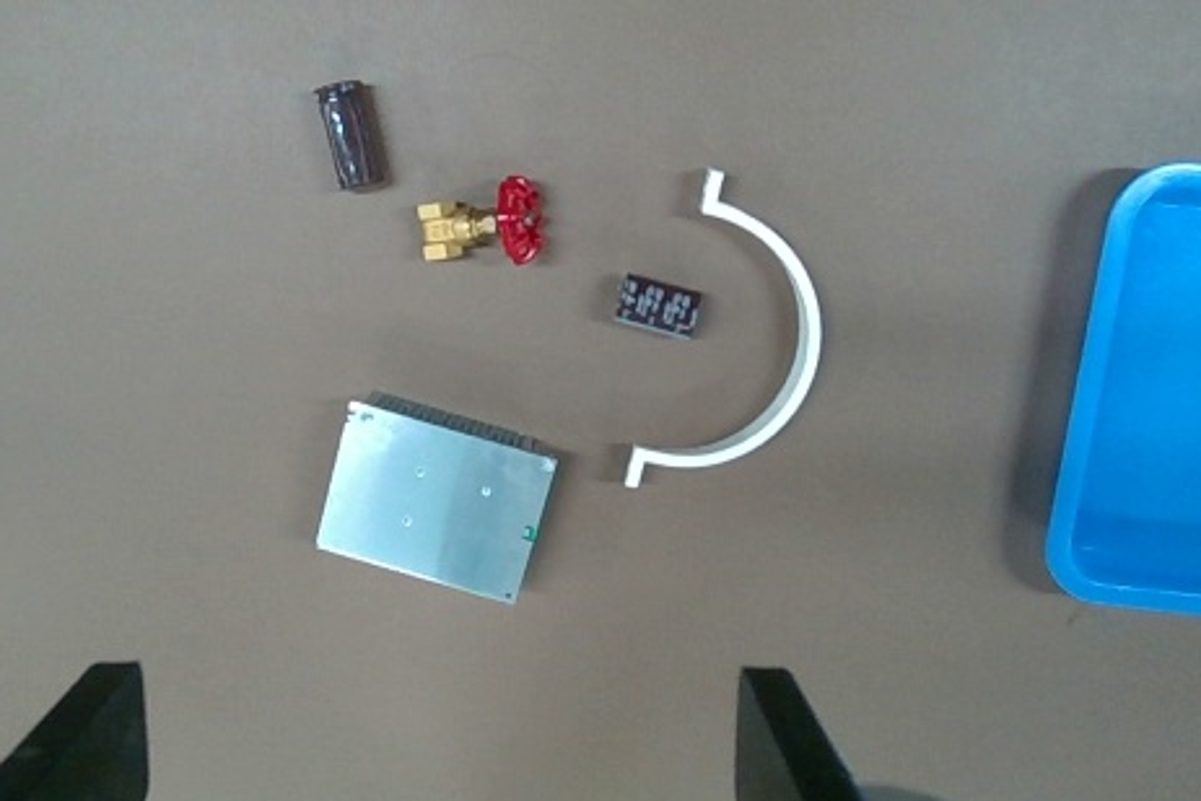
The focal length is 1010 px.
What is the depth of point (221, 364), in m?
0.649
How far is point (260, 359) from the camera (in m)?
0.647
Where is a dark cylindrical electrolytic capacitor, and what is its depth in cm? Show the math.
Position in the image: (348, 110)
Edges: (339, 84), (367, 187)
Apparent span = sqrt((367 - 339)^2 + (187 - 84)^2) = 107 px
True span ≈ 6.2 cm
Distance = focal length * true span / apparent span = 1010 * 6.2 / 107 = 58.5 cm
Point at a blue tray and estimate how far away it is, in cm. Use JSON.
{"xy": [1189, 499], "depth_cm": 61.3}
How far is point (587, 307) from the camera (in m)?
0.624
